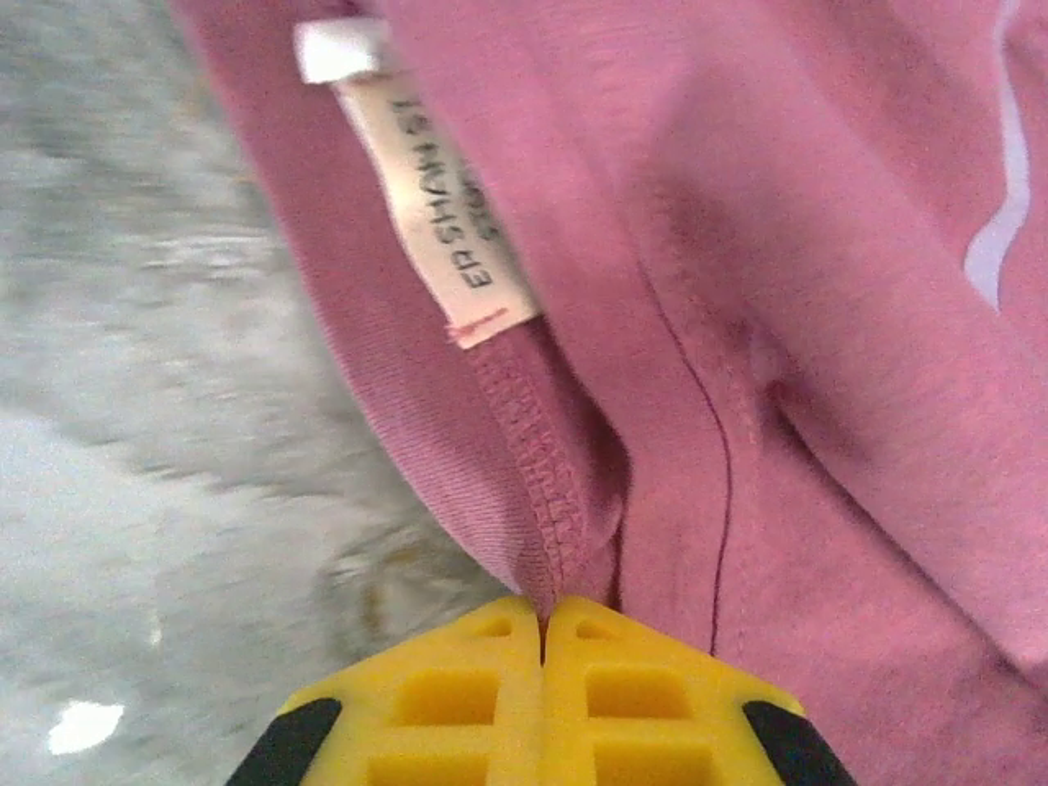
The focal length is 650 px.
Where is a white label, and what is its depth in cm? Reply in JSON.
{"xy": [429, 207], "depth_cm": 8.9}
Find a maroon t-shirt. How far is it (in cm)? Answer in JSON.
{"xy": [688, 329], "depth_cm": 9.9}
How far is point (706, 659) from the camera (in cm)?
7.2
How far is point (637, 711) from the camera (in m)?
0.072
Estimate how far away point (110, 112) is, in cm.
8.3
